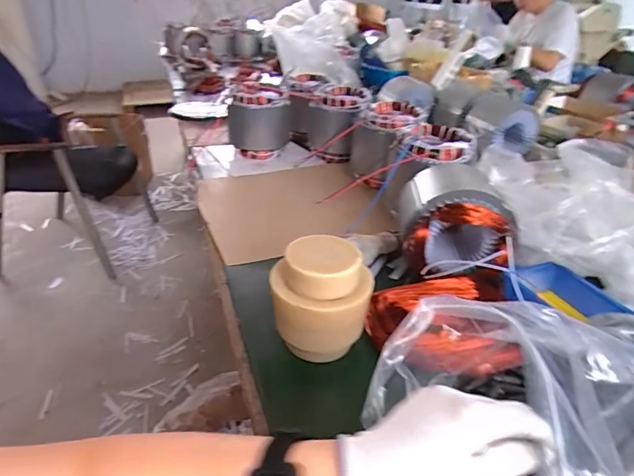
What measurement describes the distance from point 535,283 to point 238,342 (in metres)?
0.423

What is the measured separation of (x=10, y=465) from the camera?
26.1 centimetres

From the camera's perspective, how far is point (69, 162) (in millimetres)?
1784

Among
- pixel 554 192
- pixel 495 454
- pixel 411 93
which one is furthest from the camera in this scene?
pixel 411 93

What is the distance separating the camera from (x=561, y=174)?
58.3 cm

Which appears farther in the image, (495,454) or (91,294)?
(91,294)

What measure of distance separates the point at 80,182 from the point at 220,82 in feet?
2.593

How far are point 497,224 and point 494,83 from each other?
4.101 feet

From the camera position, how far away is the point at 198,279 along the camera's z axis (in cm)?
195.3

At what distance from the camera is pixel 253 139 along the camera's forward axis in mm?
1378

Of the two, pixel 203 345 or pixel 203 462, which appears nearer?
pixel 203 462

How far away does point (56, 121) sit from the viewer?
2059 mm

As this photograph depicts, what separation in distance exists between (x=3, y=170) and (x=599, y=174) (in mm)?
2135

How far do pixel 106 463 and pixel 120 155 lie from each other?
206.8 cm

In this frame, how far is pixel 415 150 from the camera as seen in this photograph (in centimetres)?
77.0

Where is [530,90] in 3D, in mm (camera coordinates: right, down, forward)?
(699, -483, 1401)

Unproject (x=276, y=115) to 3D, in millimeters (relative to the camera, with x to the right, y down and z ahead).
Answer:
(-119, -359, 1252)

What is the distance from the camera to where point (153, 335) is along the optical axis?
5.663 feet

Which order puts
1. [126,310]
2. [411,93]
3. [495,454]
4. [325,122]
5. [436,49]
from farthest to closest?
[436,49]
[126,310]
[411,93]
[325,122]
[495,454]

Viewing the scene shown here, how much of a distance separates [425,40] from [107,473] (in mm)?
2254

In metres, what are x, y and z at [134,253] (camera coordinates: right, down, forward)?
(-0.966, 0.081, 2.266)

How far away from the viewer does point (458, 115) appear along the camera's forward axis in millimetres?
1227

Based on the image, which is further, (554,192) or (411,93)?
(411,93)
